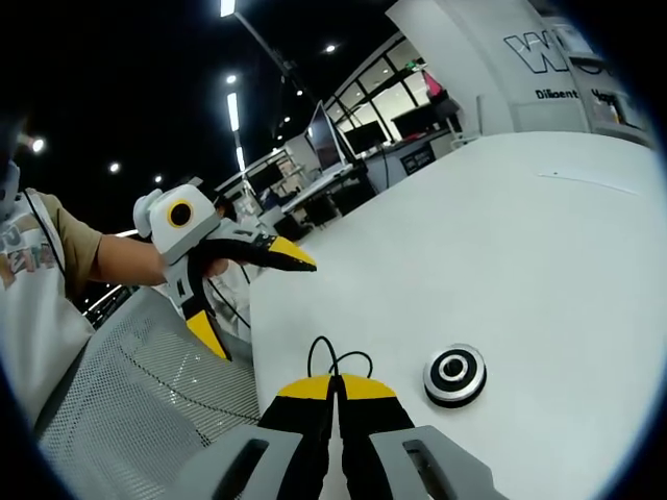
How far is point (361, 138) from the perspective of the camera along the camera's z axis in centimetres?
209.7

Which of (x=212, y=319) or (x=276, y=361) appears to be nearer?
(x=212, y=319)

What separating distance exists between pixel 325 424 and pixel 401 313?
0.526ft

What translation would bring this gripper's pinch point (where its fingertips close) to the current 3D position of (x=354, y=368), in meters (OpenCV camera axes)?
(0.012, 0.030, 0.054)

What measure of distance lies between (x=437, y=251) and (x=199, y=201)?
0.902ft

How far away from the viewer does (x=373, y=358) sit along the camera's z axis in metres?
0.179

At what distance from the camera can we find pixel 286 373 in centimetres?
21.3

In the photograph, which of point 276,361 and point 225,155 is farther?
point 225,155

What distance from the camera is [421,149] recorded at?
1655mm

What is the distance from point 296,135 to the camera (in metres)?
4.029

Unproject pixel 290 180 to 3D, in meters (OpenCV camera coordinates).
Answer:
(-0.821, -1.494, 3.685)

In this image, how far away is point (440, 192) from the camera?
40.3 centimetres

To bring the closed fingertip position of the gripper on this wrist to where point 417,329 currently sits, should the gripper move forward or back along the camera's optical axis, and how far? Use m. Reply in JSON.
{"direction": "forward", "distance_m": 0.055}

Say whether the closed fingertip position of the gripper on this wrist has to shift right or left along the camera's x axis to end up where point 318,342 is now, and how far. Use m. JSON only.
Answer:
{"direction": "left", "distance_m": 0.024}

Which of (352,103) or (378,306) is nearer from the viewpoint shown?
(378,306)

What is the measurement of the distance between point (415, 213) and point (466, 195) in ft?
0.346

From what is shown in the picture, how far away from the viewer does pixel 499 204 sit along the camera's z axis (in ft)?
0.850

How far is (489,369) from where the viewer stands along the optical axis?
114 millimetres

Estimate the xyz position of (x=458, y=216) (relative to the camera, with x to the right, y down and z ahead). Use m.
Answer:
(0.186, -0.074, 0.296)

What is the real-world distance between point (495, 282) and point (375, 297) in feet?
0.438

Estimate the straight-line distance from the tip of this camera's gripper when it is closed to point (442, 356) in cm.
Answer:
6.7

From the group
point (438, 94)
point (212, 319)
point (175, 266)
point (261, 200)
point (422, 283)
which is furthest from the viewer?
point (261, 200)

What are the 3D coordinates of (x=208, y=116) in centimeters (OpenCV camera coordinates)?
(-172.2, -200.9, 211.3)

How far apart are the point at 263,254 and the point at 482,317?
19.9 cm

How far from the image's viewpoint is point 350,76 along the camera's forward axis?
273.2cm

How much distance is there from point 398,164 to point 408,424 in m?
1.937

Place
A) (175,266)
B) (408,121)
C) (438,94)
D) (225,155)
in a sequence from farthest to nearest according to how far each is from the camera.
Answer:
1. (225,155)
2. (408,121)
3. (438,94)
4. (175,266)
